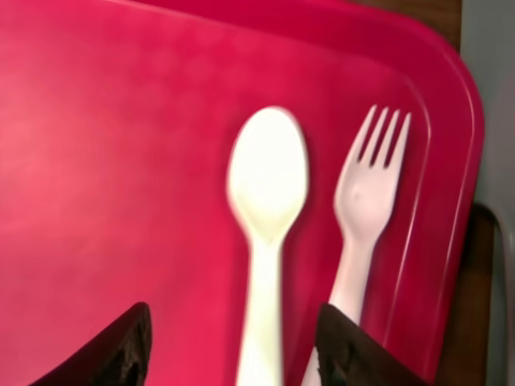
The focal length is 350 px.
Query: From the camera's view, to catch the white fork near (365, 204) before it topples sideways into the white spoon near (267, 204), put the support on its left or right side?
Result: Left.
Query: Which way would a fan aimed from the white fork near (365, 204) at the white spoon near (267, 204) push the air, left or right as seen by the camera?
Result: Left.
